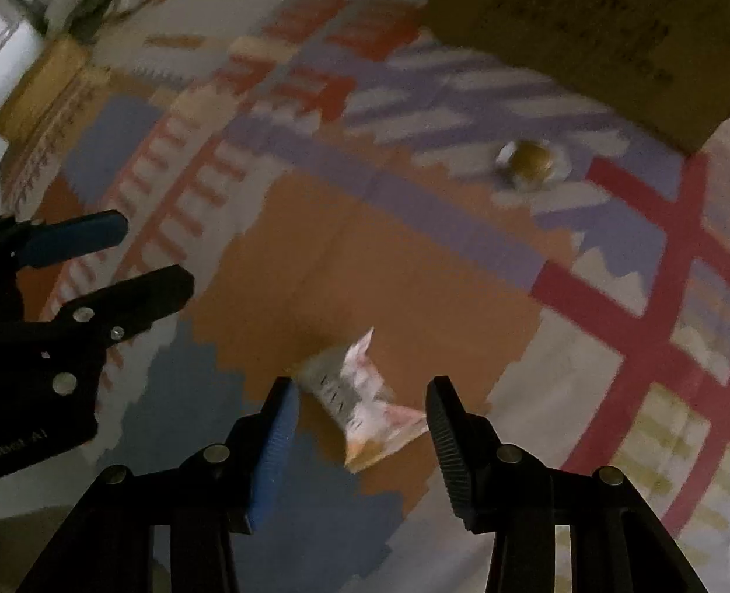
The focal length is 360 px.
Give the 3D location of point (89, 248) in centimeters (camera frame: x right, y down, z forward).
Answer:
(-12.9, -2.2, 13.1)

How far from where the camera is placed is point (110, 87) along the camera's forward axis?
0.357m

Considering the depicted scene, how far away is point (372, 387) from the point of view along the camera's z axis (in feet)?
0.531

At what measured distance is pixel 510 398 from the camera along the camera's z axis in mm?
166

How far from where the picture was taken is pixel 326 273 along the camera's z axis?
0.673 ft

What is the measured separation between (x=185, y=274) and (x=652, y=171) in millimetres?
275

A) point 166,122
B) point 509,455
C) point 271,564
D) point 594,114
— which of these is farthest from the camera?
point 166,122

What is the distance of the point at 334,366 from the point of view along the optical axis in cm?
16.1

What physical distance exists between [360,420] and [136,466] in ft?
0.600

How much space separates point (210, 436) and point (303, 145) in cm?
20.3

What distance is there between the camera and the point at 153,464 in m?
0.200

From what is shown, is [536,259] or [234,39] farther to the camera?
[234,39]

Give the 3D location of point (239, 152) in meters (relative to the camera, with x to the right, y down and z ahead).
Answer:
(-0.095, -0.109, 0.246)

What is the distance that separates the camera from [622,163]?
0.180 m

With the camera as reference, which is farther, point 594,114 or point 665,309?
point 594,114

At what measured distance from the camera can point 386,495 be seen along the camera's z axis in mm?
167

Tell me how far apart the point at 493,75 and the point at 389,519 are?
29.6cm

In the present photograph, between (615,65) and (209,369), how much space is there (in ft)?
1.077

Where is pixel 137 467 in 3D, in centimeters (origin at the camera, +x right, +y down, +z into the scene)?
(-16.5, 12.5, 20.2)

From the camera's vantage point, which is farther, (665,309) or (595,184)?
(595,184)

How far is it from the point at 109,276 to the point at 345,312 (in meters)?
0.214

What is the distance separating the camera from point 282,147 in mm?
237

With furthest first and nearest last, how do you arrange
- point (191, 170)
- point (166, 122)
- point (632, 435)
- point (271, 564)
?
point (166, 122), point (191, 170), point (271, 564), point (632, 435)
